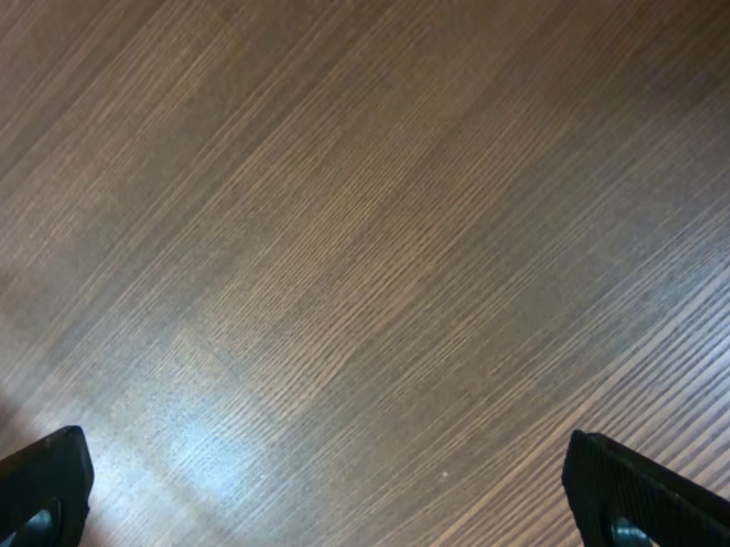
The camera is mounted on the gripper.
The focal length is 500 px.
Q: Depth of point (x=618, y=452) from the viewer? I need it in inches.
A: I'd say 3 inches.
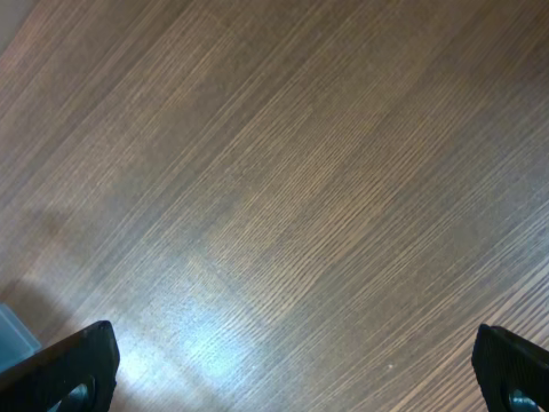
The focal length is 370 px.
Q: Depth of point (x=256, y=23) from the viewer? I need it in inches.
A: I'd say 13 inches.
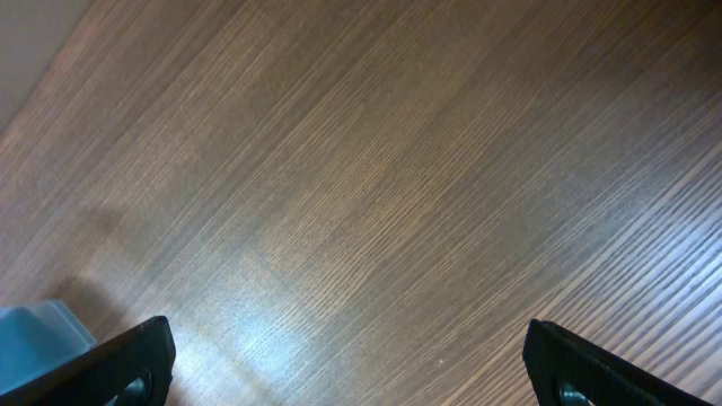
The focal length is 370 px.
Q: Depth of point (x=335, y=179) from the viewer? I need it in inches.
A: I'd say 13 inches.
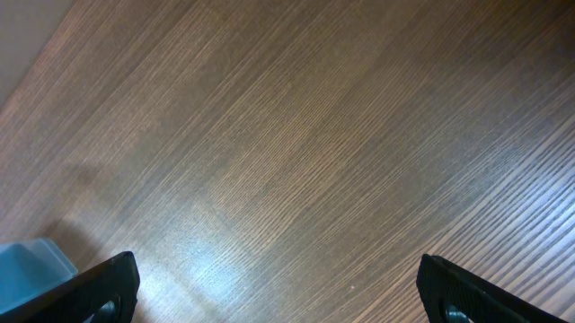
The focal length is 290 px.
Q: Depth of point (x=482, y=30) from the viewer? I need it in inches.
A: I'd say 11 inches.
